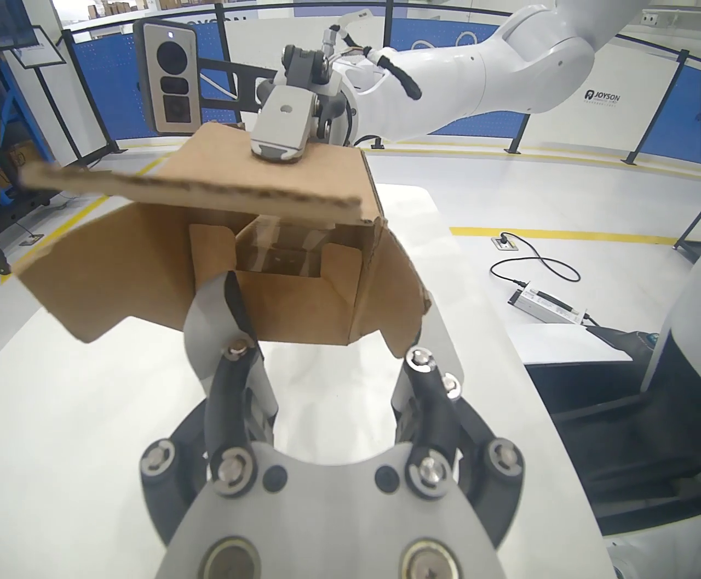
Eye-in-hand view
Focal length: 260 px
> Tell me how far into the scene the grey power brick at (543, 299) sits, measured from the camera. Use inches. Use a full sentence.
In this image, the depth of the grey power brick at (543, 299) is roughly 43.2 inches.
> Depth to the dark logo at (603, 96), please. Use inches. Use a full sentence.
The photo places the dark logo at (603, 96) at a depth of 88.6 inches.
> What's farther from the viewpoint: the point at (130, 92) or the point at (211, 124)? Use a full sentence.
Of the point at (130, 92) and the point at (211, 124), the one with the larger depth is the point at (130, 92).
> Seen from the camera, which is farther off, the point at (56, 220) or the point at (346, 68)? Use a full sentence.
Looking at the point at (56, 220) and the point at (346, 68), the one further back is the point at (56, 220).
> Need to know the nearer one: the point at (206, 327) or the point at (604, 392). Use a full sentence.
Between the point at (206, 327) and the point at (604, 392), the one more in the foreground is the point at (206, 327).
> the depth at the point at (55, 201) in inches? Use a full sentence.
Relative to the camera, the point at (55, 201) sits at a depth of 75.5 inches.
